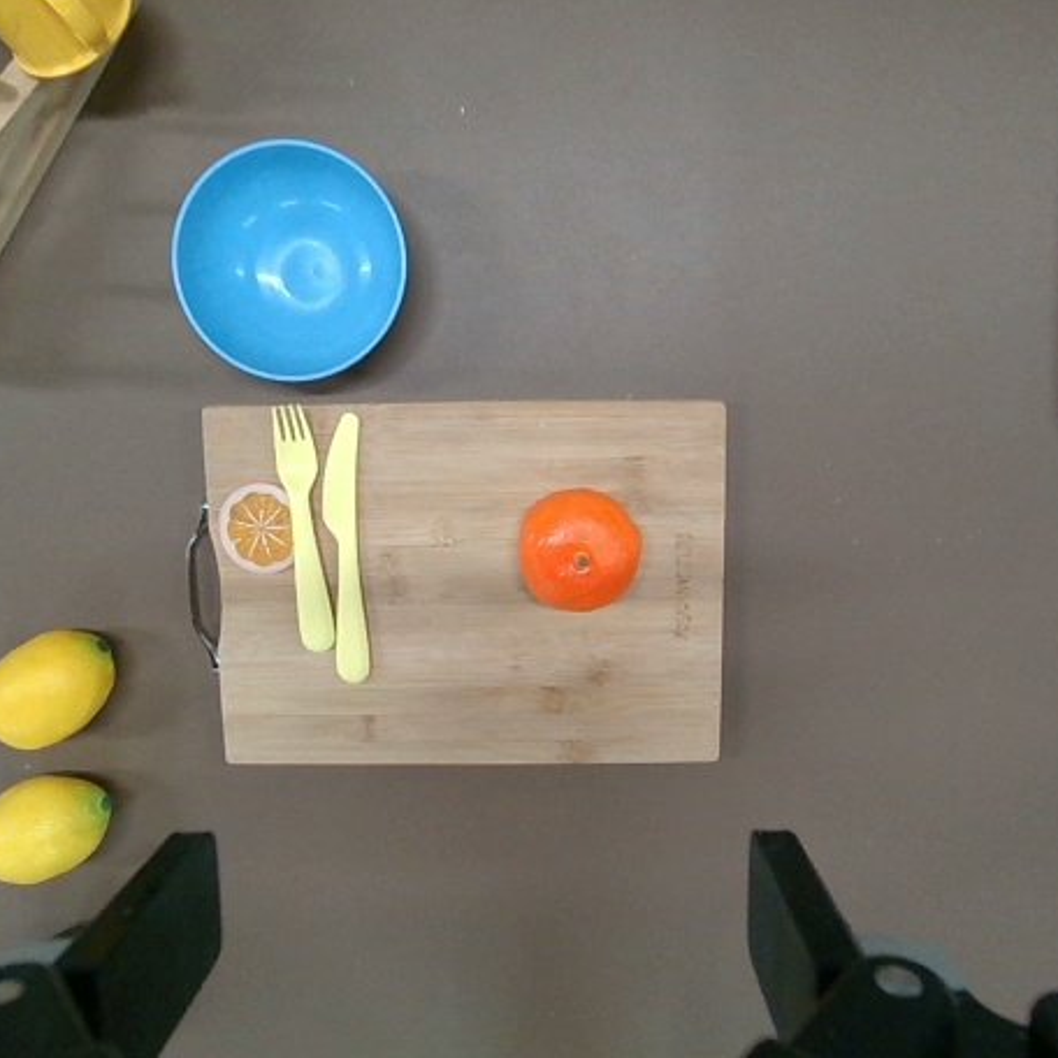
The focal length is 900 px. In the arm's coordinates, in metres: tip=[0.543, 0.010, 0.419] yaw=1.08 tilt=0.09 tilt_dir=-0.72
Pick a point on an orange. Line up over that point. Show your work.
Orange: pixel (578, 534)
Going straight down, the gripper lands at: (539, 504)
Offset right in the image ≈ 0.023 m
Offset up in the image ≈ -0.014 m
Image right, in the arm's axes = (cos(yaw), sin(yaw)) = (cos(1.08), sin(1.08)) = (0.471, 0.882)
Image up, in the arm's axes = (-sin(yaw), cos(yaw)) = (-0.882, 0.471)
Move = offset right · image right + offset up · image up = 0.023 · (0.471, 0.882) + (-0.014) · (-0.882, 0.471) = (0.023, 0.014) m
Target = tip + move = (0.543, 0.010) + (0.023, 0.014) = (0.566, 0.024) m
Distance to move = √(0.023² + 0.014²) = 0.027 m
Lined up before the move (within 0.02 m)? 0.027 ≥ 0.02, so no
